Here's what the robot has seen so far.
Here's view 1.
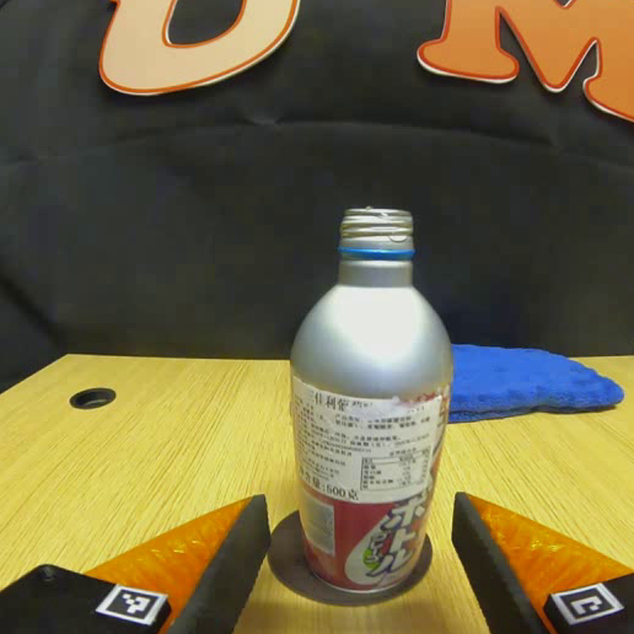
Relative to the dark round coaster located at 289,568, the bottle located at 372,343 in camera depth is closer.
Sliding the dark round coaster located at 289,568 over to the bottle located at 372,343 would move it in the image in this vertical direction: up.
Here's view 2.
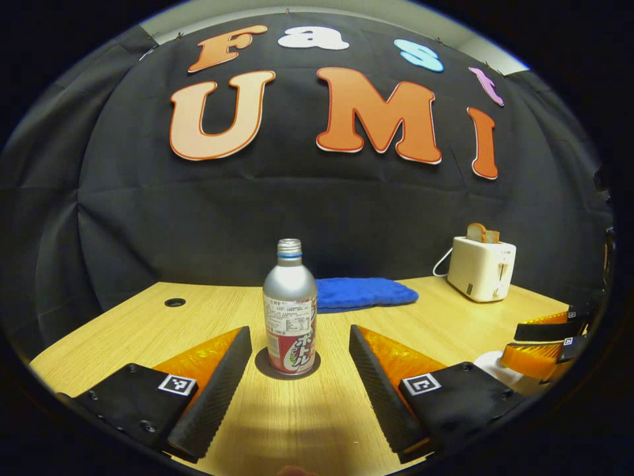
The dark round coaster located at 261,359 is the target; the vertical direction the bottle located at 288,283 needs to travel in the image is down.
